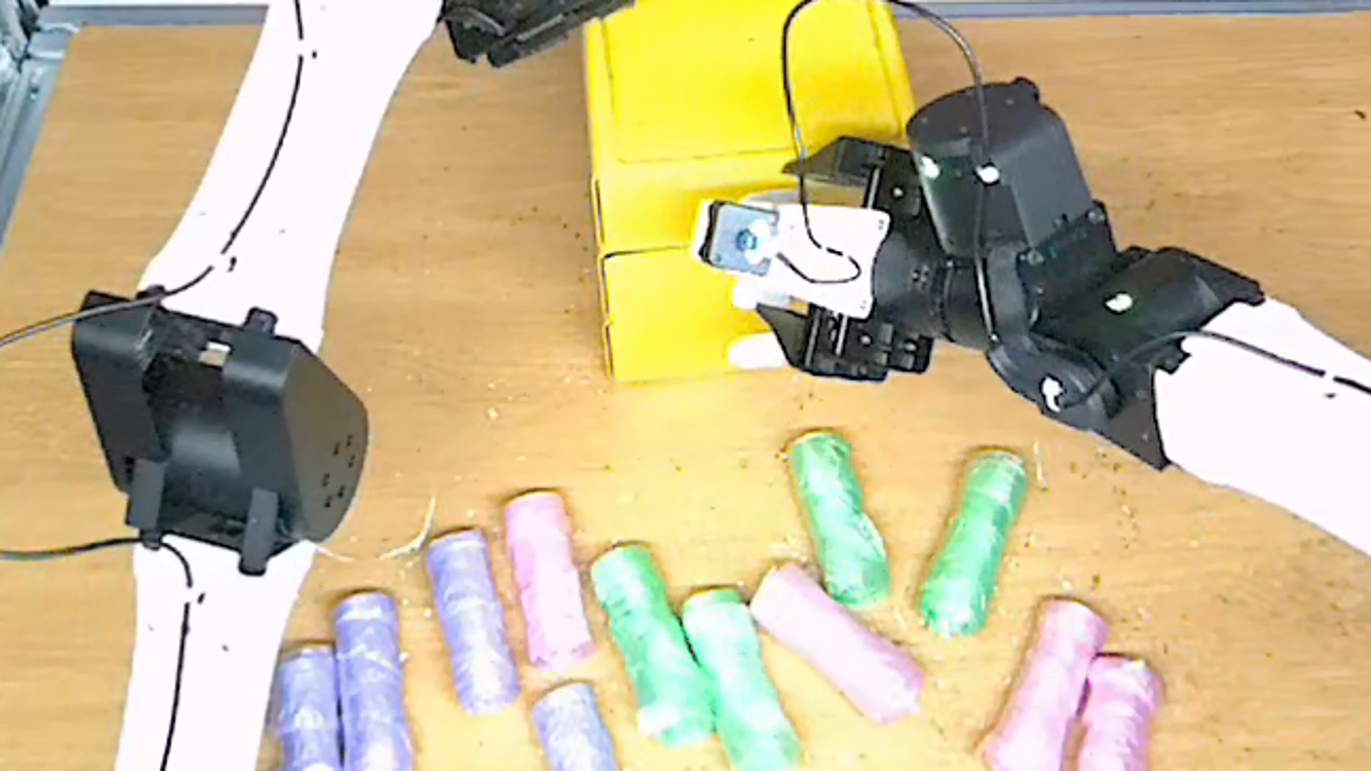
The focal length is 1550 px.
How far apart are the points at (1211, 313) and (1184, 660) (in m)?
0.37
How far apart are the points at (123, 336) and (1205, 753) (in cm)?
63.3
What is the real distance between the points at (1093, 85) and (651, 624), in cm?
55.0
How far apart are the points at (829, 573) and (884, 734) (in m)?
0.09
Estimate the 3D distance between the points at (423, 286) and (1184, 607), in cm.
53.2
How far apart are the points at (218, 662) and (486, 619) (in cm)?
27.0
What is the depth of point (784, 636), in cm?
88.9
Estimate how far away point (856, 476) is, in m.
0.97
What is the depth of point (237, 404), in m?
0.59
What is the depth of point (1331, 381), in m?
0.56
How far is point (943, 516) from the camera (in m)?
0.96
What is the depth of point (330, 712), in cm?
86.0
